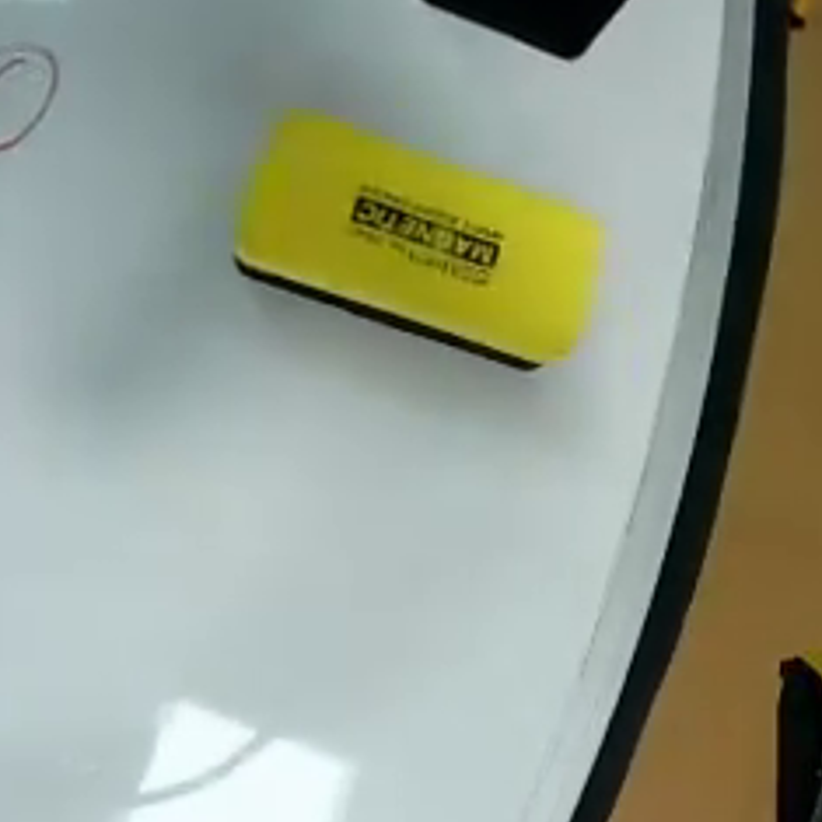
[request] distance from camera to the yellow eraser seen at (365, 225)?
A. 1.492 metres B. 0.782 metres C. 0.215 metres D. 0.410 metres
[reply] C
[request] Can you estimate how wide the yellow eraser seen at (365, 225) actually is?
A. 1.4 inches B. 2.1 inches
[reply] B
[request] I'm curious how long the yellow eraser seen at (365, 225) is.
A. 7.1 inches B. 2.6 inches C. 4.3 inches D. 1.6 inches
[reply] C
